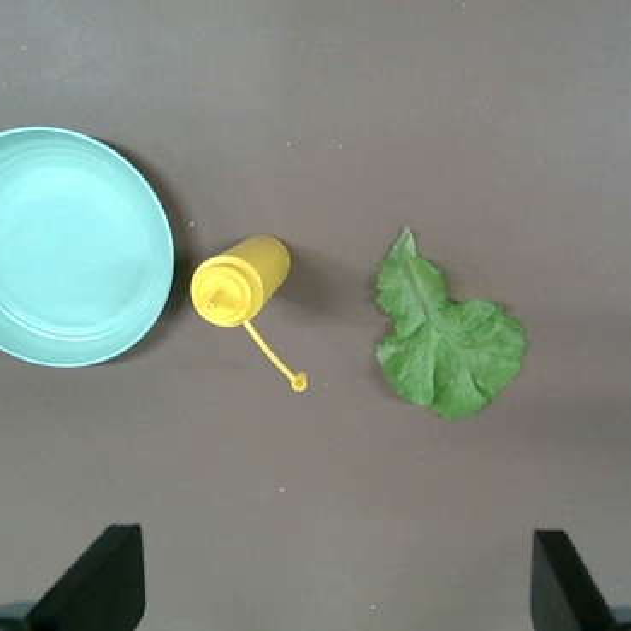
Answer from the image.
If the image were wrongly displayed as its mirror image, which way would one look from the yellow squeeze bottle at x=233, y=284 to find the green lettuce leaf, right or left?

left

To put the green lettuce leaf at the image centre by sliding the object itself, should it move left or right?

left

